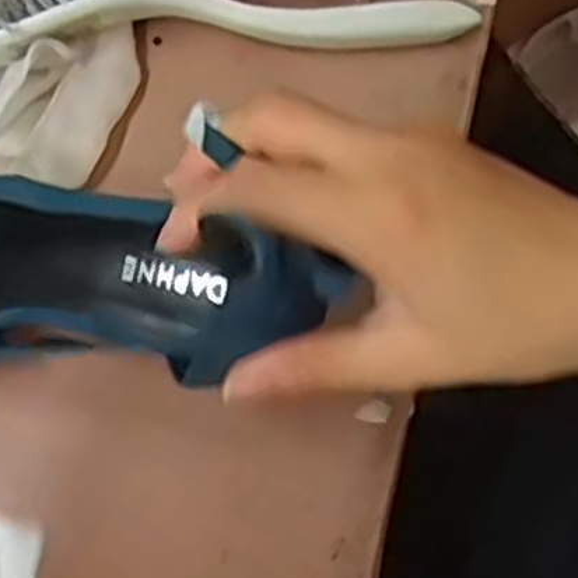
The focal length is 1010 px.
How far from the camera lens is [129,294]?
346 mm

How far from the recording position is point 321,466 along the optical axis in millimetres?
378

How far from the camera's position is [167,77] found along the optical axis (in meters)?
0.452

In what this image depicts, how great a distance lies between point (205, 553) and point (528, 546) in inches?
6.63

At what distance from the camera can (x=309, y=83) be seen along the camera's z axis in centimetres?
45.2

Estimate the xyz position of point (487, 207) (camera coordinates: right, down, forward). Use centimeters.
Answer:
(5.3, -2.2, 28.0)

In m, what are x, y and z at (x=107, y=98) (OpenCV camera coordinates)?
(-0.077, -0.080, 0.424)

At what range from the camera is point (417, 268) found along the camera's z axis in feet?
0.906

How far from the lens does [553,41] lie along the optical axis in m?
1.147

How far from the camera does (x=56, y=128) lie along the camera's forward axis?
413 mm

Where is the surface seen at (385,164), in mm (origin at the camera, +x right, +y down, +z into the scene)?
(25, -33, 275)

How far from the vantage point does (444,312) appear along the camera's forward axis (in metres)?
0.282

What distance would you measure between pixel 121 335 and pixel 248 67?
0.158m

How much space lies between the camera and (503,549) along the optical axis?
463 millimetres
